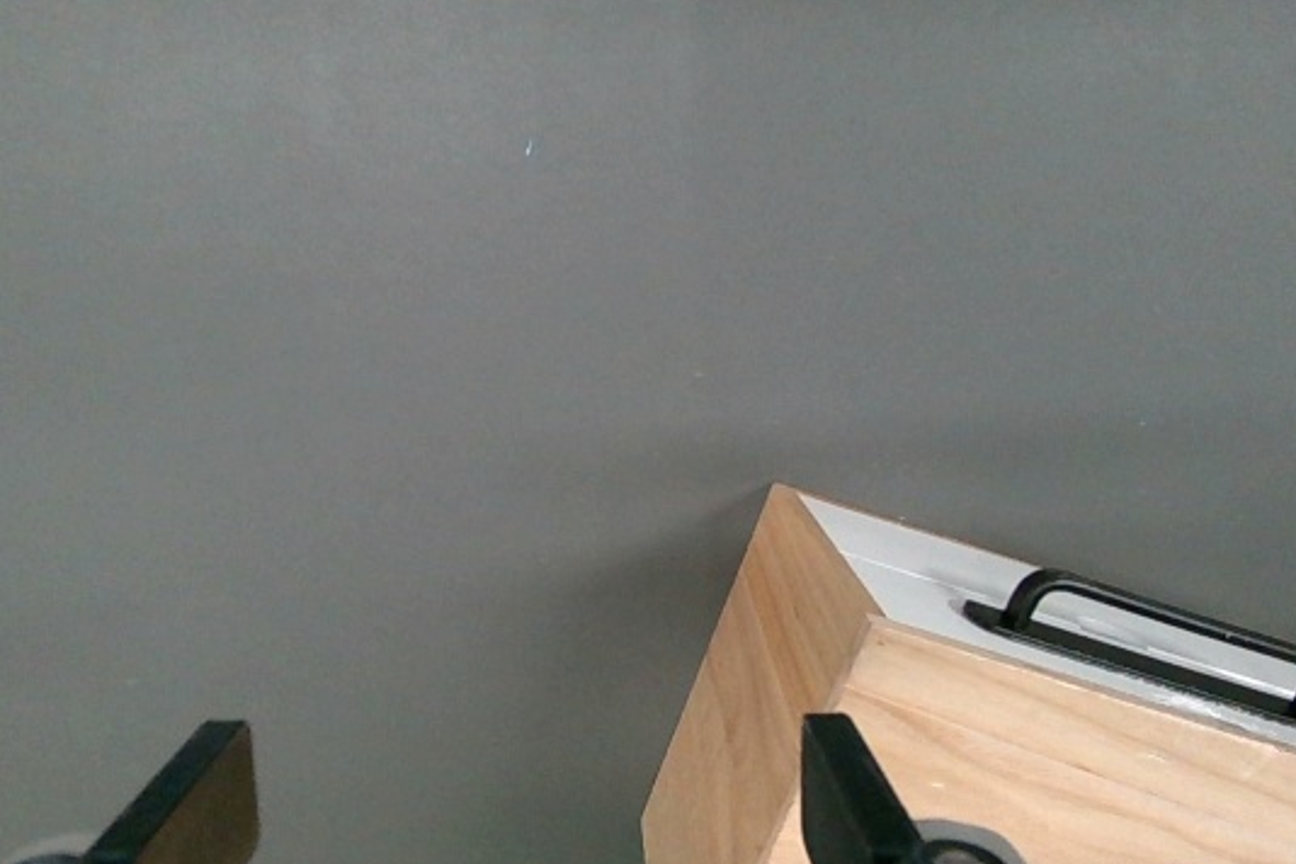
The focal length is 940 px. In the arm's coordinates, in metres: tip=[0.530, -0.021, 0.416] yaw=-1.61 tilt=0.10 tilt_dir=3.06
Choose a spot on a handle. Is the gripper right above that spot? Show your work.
Handle: at (1037, 583)
Where the gripper would land: (576, 393)
Gap right in the image ≈ 0.220 m
Gap up in the image ≈ -0.069 m
Image right, in the arm's axes = (cos(yaw), sin(yaw)) = (cos(-1.61), sin(-1.61)) = (-0.039, -0.999)
Image up, in the arm's axes = (-sin(yaw), cos(yaw)) = (0.999, -0.039)
Move = gap right × image right + gap up × image up = 0.220 × (-0.039, -0.999) + (-0.069) × (0.999, -0.039) = (-0.078, -0.217) m
Goal = tip + move = (0.530, -0.021) + (-0.078, -0.217) = (0.452, -0.238) m
Length of the move = √((-0.078)² + (-0.217)²) = 0.231 m
Lined up (within 0.02 m)? 0.231 ≥ 0.02, so no
